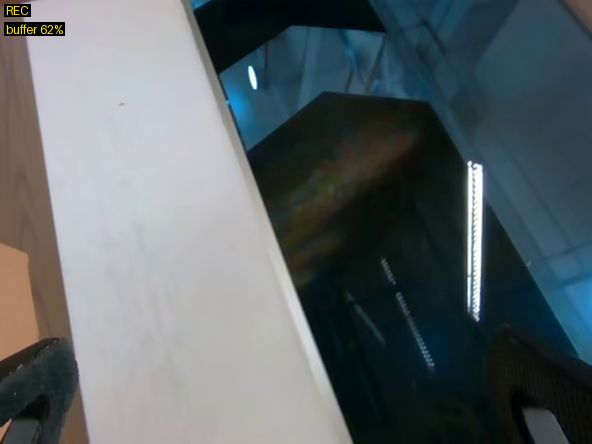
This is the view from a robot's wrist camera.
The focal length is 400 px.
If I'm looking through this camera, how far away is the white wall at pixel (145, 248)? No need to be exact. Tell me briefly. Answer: Maybe 69 centimeters.
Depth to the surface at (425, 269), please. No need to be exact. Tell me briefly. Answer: It's about 77 centimeters away.
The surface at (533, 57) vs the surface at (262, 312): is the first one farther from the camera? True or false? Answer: true
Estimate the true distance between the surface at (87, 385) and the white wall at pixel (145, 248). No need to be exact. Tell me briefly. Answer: Roughly 24 centimeters in a straight line.
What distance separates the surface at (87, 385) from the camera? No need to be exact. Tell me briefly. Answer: About 60 centimeters from the camera.
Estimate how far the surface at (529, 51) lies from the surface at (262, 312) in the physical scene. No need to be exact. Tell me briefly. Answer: I'd say 227 centimeters.
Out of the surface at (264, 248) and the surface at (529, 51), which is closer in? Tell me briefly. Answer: The surface at (264, 248) is closer to the camera.
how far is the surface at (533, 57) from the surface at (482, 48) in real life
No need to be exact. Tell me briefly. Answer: They're about 34 centimeters apart.
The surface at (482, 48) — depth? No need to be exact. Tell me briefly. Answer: It's roughly 246 centimeters from the lens.
